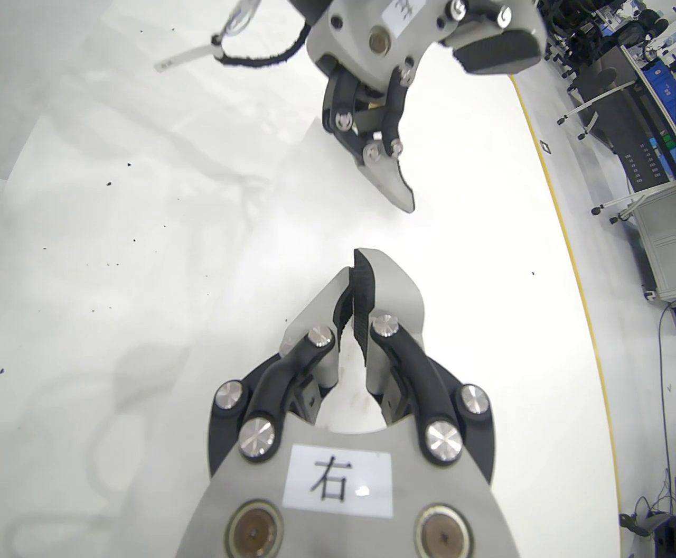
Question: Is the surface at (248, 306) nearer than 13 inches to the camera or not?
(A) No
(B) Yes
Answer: (B)

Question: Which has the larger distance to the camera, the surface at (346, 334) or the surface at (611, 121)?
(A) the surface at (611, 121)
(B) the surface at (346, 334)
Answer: (A)

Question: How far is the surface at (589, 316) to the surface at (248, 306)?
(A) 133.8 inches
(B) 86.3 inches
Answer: (B)

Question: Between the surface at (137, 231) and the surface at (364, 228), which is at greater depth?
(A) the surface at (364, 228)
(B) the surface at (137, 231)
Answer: (A)

